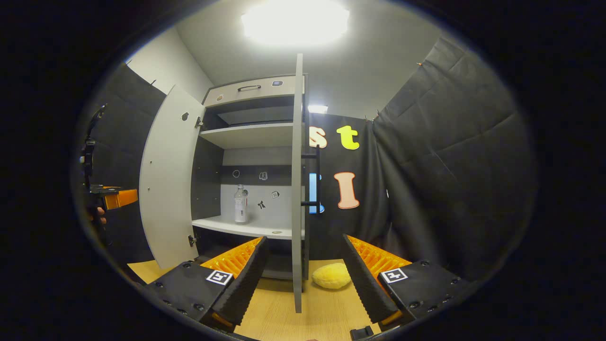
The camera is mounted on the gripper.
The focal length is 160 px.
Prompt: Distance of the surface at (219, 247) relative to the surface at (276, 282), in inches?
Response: 14.7 in

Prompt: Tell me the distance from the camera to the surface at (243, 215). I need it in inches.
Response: 24.0 in

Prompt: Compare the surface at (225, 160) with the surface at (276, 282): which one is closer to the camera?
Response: the surface at (276, 282)

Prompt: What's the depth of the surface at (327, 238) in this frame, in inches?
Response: 37.5 in

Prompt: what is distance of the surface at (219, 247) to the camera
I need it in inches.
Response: 25.4 in

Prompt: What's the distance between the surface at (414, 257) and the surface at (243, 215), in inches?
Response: 39.7 in

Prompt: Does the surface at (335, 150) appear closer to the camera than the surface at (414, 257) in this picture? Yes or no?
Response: no

